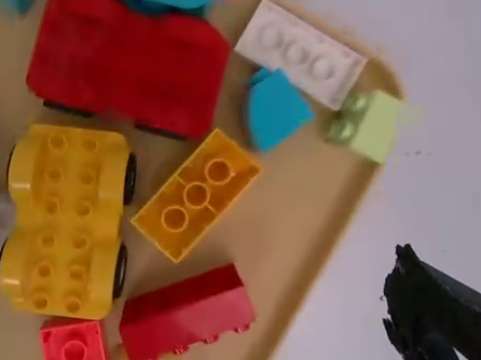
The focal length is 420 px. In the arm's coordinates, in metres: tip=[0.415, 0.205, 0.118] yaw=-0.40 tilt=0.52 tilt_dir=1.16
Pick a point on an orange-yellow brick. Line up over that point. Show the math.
Orange-yellow brick: at (196, 195)
Where the gripper would land: (179, 210)
Gap right in the image ≈ 0.009 m
Gap up in the image ≈ 0.008 m
Image right, in the arm's axes = (cos(yaw), sin(yaw)) = (cos(-0.40), sin(-0.40)) = (0.921, -0.389)
Image up, in the arm's axes = (-sin(yaw), cos(yaw)) = (0.389, 0.921)
Move = gap right * image right + gap up * image up = 0.009 * (0.921, -0.389) + 0.008 * (0.389, 0.921) = (0.011, 0.004) m
Goal = tip + move = (0.415, 0.205) + (0.011, 0.004) = (0.426, 0.209) m
Distance to move = sqrt(0.011^2 + 0.004^2) = 0.012 m
Already lined up (within 0.02 m)? 0.012 < 0.02, so yes
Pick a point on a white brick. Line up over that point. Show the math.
White brick: at (300, 54)
Where the gripper would land: (179, 210)
Gap right in the image ≈ 0.066 m
Gap up in the image ≈ 0.082 m
Image right, in the arm's axes = (cos(yaw), sin(yaw)) = (cos(-0.40), sin(-0.40)) = (0.921, -0.389)
Image up, in the arm's axes = (-sin(yaw), cos(yaw)) = (0.389, 0.921)
Move = gap right * image right + gap up * image up = 0.066 * (0.921, -0.389) + 0.082 * (0.389, 0.921) = (0.093, 0.050) m
Goal = tip + move = (0.415, 0.205) + (0.093, 0.050) = (0.508, 0.255) m
Distance to move = sqrt(0.093^2 + 0.050^2) = 0.106 m
Already lined up (within 0.02 m)? 0.106 >= 0.02, so no
